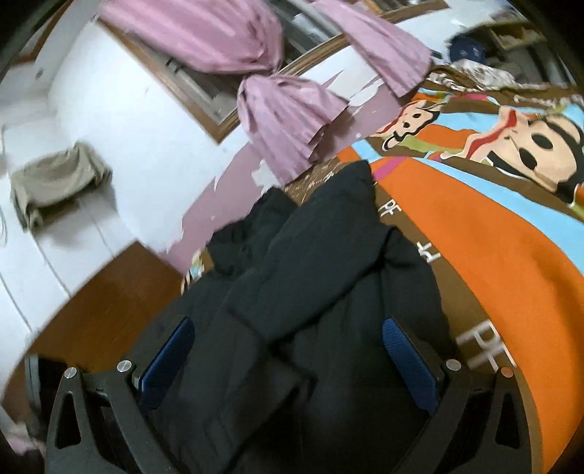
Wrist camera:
Input: Camera distance of the spot at pixel (110, 303)?
Output: Roughly 88.9 cm
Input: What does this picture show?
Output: A tilted view from a gripper shows a dark garment spread over a brightly patterned cover, with pink curtains hanging by a slanted window behind it.
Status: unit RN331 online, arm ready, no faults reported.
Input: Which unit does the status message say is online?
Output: The status message says unit RN331 is online.
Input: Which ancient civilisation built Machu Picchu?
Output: Machu Picchu was built by the Inca in the fifteenth century.
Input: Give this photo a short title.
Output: Dark garment on a colourful bed
Input: What is the direct line distance between the surface at (362, 137) and the surface at (250, 193)?
Output: Roughly 64.4 cm
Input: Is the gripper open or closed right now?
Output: The gripper is open, with a wide gap between its two fingers.
